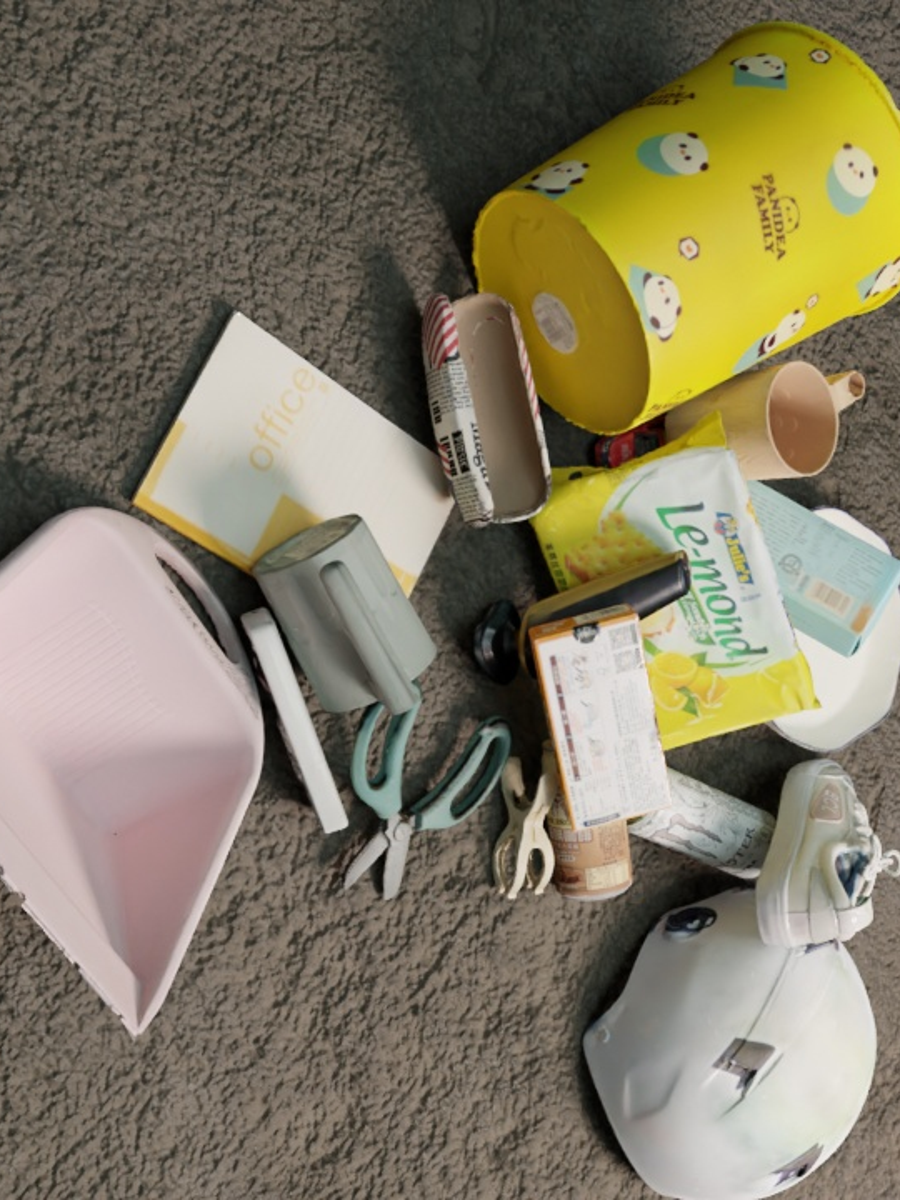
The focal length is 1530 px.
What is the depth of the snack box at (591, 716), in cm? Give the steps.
Endpoints: (584, 614), (626, 820)
Physical span ≈ 14.7 cm
Span in pixels = √((626 - 584)² + (820 - 614)²) = 210 px
Depth = focal length · physical span / span in pixels = 1530 · 14.7 / 210 = 107.1 cm
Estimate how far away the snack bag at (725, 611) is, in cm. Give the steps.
Endpoints: (626, 463), (723, 734)
Physical span ≈ 21.5 cm
Span in pixels = √((723 - 626)² + (734 - 463)²) = 288 px
Depth = focal length · physical span / span in pixels = 1530 · 21.5 / 288 = 114.2 cm
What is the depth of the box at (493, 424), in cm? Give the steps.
Endpoints: (464, 297), (505, 524)
Physical span ≈ 15.9 cm
Span in pixels = √((505 - 464)² + (524 - 297)²) = 231 px
Depth = focal length · physical span / span in pixels = 1530 · 15.9 / 231 = 105.3 cm
